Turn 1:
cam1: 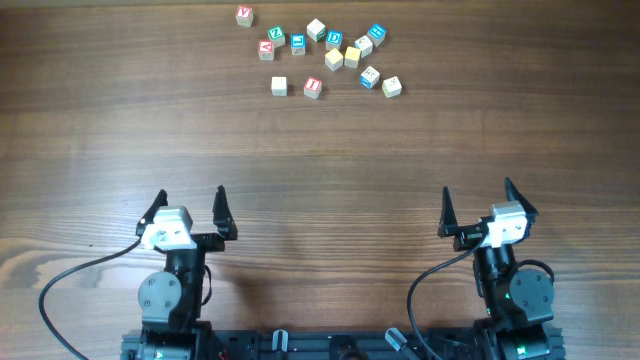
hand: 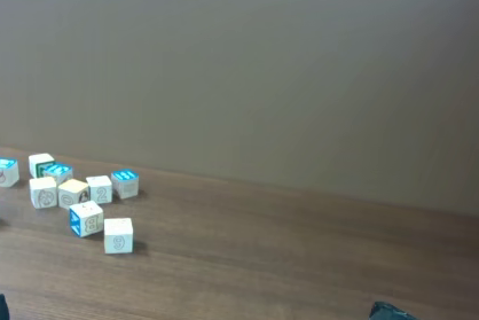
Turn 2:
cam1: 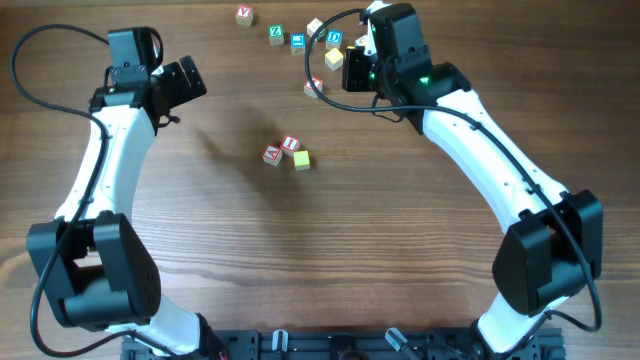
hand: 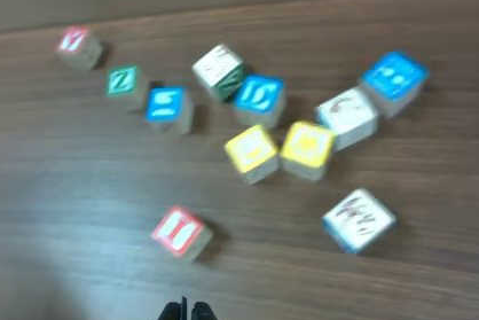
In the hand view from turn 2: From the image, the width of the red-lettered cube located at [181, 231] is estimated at four centimetres.
